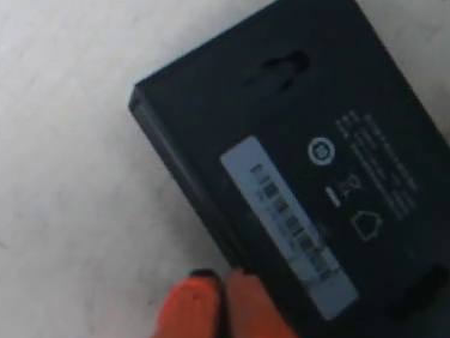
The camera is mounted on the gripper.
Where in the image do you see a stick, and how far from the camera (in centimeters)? I don't see any stick in this image.
